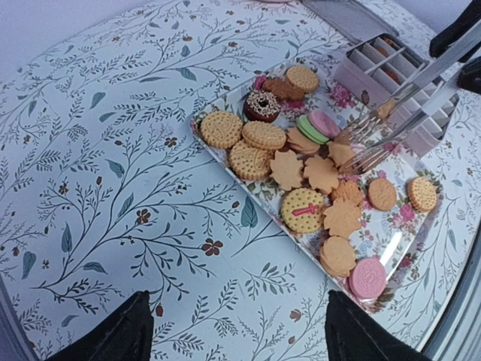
If a gradient fades the image to black at its top edge, which of the pink cookie seen at (368, 276) or the leaf-shaped cookie seen at (343, 214) would be dimmed more? -> the leaf-shaped cookie
Would a person facing the camera need to reach to their right to get the pink cookie seen at (368, 276)? -> no
